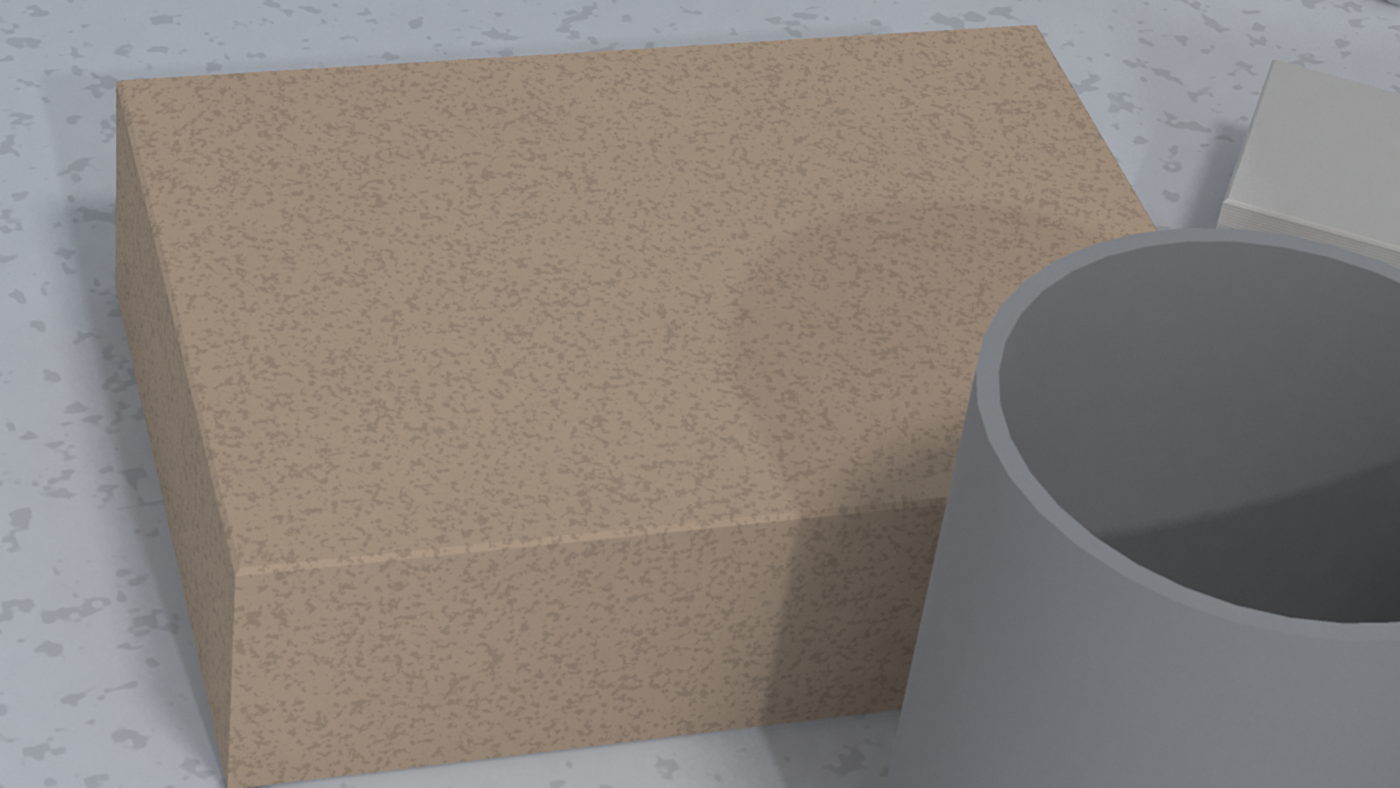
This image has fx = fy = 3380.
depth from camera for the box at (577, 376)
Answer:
approximately 522 millimeters
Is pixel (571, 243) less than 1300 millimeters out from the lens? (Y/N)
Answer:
Y
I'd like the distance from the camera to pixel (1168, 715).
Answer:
approximately 422 millimeters
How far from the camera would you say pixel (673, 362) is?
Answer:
approximately 528 millimeters
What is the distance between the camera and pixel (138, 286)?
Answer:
approximately 563 millimeters
